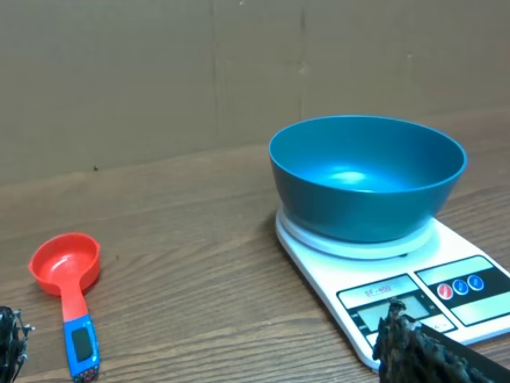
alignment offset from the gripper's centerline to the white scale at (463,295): Right by 20.3 cm and down by 12.5 cm
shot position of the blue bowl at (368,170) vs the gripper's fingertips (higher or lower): Higher
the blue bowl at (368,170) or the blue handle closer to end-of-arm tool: The blue handle
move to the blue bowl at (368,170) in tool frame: Right by 18.1 cm, down by 8.3 cm and forward by 31.2 cm
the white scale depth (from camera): 29.0 cm
